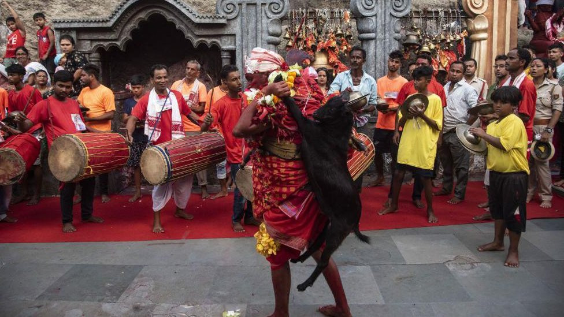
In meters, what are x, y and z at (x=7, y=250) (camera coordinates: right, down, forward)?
(-2.82, 0.95, 5.05)

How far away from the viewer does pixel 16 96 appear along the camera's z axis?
6.91 metres

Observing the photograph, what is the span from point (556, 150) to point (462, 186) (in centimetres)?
226

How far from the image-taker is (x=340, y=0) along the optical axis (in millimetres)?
11195

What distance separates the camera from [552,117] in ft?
20.3

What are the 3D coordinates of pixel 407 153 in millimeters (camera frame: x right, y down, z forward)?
(1477, -61, 5785)

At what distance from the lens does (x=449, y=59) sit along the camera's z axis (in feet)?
28.0

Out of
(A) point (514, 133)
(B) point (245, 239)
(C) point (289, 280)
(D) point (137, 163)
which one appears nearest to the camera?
(C) point (289, 280)

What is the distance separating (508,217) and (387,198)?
2.46 meters

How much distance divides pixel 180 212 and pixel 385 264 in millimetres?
2758

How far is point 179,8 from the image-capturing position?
732 cm

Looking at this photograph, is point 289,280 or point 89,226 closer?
point 289,280

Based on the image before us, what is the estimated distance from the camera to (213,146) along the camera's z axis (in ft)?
18.7

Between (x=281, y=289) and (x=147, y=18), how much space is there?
5.61 meters

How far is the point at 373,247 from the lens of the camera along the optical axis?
193 inches

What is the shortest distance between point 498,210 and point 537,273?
0.63 meters

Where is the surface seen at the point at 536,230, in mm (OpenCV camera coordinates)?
(2767, 785, 5328)

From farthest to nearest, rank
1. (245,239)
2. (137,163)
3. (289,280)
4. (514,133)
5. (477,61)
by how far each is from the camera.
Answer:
(477,61)
(137,163)
(245,239)
(514,133)
(289,280)

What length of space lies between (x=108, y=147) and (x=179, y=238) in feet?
4.52

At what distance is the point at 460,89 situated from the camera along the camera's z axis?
6762 mm

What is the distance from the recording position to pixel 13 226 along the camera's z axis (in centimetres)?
595

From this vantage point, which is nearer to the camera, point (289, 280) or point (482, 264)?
point (289, 280)

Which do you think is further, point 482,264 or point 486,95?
point 486,95
